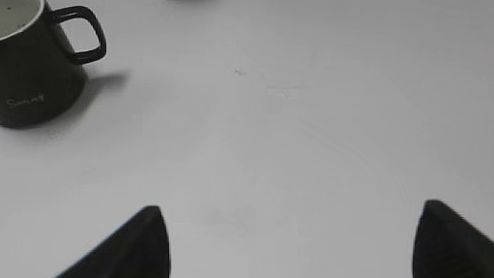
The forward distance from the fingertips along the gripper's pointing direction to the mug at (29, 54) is 0.261 m.
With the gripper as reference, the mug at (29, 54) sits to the left.
